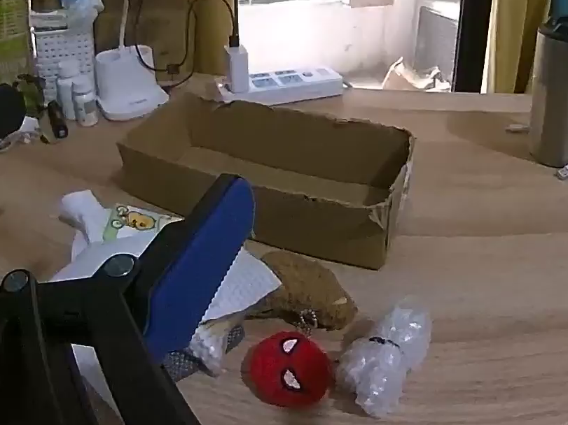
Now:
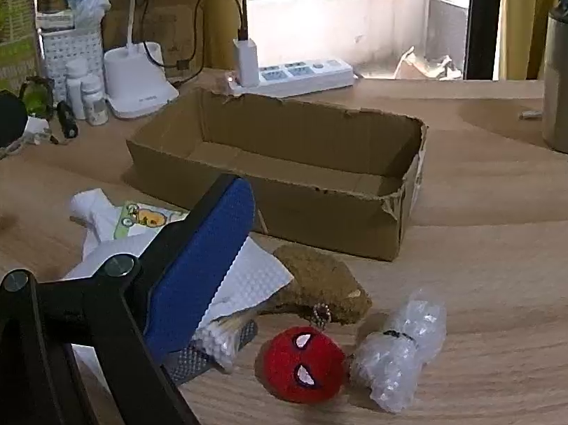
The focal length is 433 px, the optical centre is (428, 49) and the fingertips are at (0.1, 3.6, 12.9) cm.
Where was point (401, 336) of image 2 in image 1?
[386, 342]
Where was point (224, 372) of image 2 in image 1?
[211, 374]
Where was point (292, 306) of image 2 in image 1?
[279, 311]
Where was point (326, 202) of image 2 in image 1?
[313, 210]
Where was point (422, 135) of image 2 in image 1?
[410, 147]
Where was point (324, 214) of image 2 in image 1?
[312, 222]
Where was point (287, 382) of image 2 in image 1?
[273, 385]
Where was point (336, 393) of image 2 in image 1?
[322, 397]
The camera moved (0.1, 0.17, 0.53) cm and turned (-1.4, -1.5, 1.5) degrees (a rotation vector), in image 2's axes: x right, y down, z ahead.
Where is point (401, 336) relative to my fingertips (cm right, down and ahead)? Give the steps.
Same point in image 1: (386, 342)
Lens distortion: too large to triangulate
Estimated depth ≈ 19.7 cm
Right of the camera ≈ -1.5 cm
Down from the camera ≈ 15.6 cm
Offset = (right, down, depth) - fingertips = (-1.5, 15.6, 19.7) - (0.1, 3.6, 12.9) = (-1.6, 12.0, 6.8) cm
Would the fingertips close on that exact spot? no
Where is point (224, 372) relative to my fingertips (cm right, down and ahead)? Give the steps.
Same point in image 1: (211, 374)
Lens distortion: too large to triangulate
Estimated depth ≈ 18.6 cm
Right of the camera ≈ -12.4 cm
Down from the camera ≈ 19.7 cm
Offset = (right, down, depth) - fingertips = (-12.4, 19.7, 18.6) - (0.1, 3.6, 12.9) = (-12.5, 16.1, 5.7) cm
Would the fingertips close on that exact spot? no
